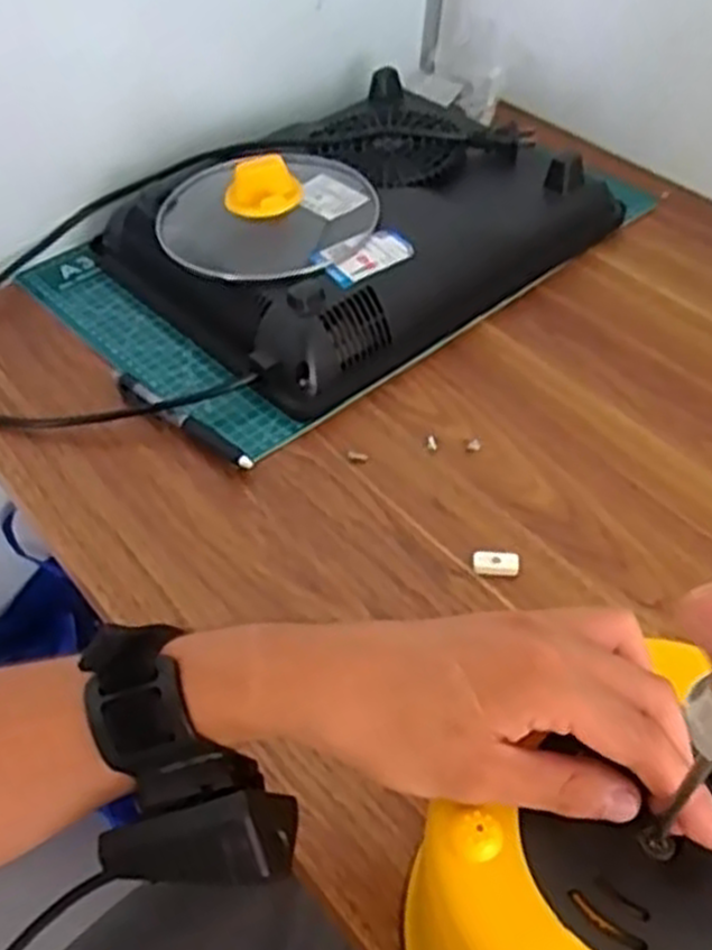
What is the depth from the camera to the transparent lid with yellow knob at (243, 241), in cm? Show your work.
Opposite edges: (155, 236), (379, 202)
Real size parallel to the image plane ~ 16.5 cm
Size in pixels = sqrt((379 - 155)**2 + (236 - 202)**2) = 227 px
Focal length ~ 900 px
Depth = focal length * real size / size in pixels = 900 * 16.5 / 227 = 65.4 cm
